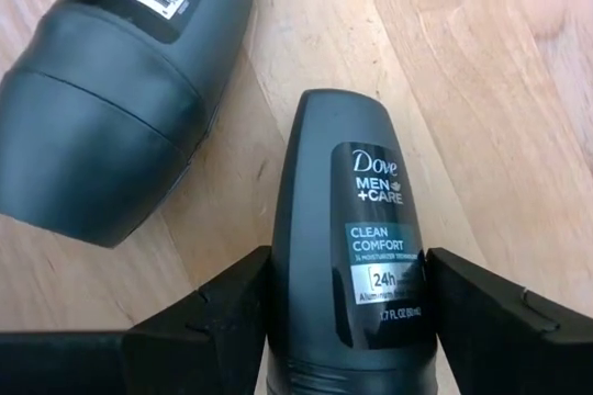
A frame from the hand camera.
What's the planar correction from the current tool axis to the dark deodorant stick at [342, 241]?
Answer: Slide 0.3 cm to the left and 1.6 cm up.
